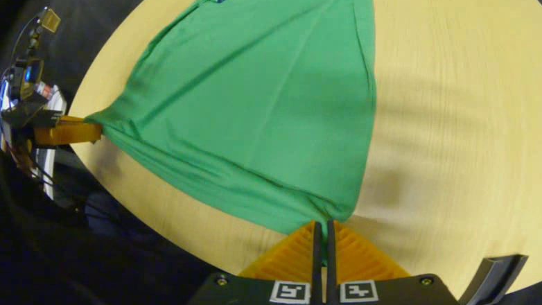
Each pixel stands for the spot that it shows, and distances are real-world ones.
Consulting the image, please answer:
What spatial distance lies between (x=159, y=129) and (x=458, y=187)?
1.047ft

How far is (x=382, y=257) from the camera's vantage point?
3.66 inches

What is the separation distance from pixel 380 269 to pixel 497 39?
0.310 meters

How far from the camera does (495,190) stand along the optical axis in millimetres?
113

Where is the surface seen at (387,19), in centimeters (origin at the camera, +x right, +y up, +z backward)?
(12.6, 17.2, -18.5)

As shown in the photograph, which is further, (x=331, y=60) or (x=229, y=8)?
(x=229, y=8)

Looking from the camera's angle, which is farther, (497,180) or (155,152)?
(155,152)

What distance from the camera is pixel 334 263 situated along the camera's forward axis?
96 millimetres

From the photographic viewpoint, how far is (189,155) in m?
0.225

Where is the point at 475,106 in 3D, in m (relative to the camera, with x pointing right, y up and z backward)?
(0.182, 0.043, -0.133)

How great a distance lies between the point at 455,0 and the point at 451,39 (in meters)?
0.116

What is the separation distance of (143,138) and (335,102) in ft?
0.806

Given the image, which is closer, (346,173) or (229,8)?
(346,173)

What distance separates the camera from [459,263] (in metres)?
0.113

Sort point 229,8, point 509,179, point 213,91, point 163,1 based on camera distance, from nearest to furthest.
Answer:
point 509,179, point 213,91, point 229,8, point 163,1

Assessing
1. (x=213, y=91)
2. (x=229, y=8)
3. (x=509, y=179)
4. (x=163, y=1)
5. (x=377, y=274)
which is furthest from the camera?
(x=163, y=1)

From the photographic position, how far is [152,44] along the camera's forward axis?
31.3 cm

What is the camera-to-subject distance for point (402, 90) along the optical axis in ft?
0.538

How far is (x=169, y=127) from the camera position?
247mm

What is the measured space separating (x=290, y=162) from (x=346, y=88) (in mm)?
89

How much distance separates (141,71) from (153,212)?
9.92 inches

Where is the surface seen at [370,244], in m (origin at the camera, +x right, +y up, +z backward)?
(0.053, -0.062, -0.109)

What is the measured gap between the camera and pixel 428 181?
0.462 feet
